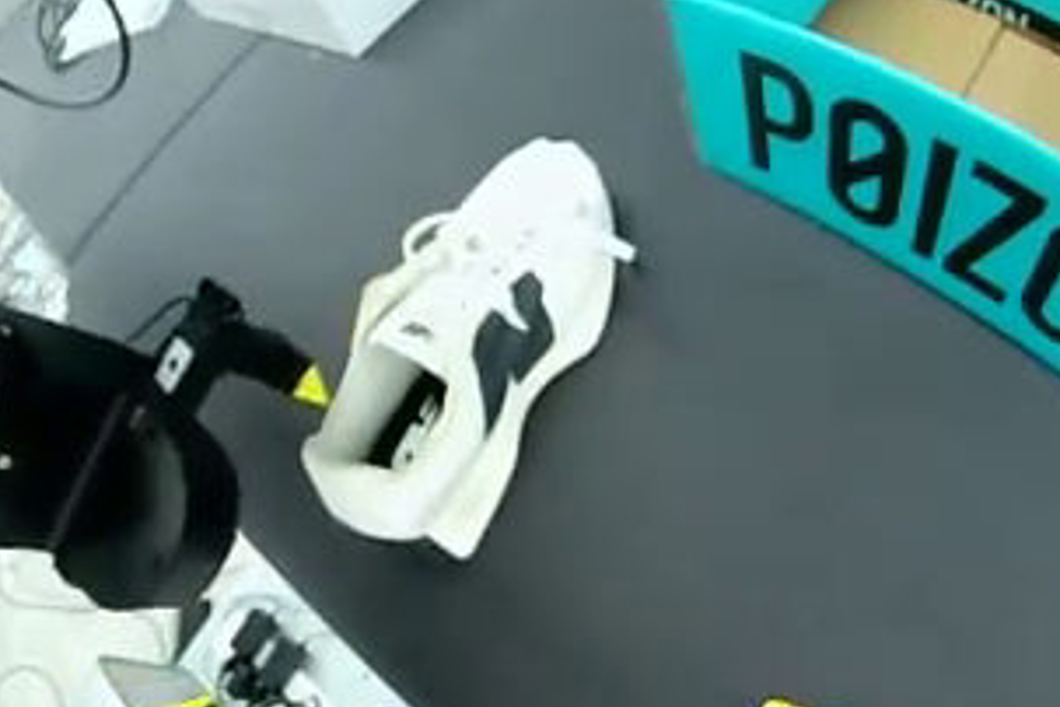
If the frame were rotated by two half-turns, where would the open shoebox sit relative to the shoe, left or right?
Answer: right
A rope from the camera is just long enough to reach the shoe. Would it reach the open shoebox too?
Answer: yes
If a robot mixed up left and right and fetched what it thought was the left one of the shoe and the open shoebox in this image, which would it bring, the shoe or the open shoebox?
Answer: the open shoebox
